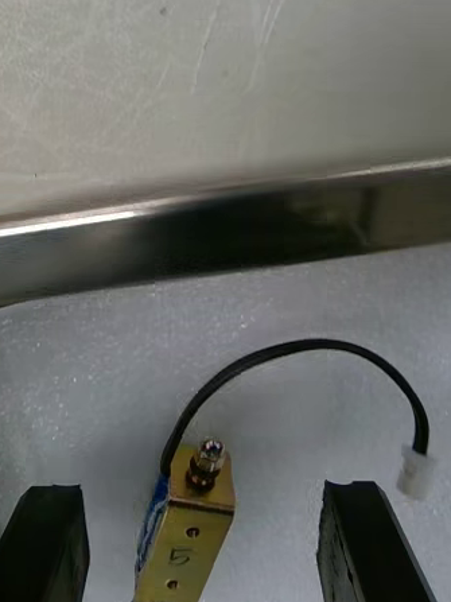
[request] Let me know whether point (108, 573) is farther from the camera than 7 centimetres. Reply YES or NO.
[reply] YES
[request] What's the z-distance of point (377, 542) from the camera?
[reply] 8.9 centimetres
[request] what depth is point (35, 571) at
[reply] 8.4 centimetres
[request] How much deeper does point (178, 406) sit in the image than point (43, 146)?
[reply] 2.2 centimetres
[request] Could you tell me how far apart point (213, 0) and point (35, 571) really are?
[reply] 9.7 centimetres
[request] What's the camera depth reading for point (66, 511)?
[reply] 9.6 centimetres
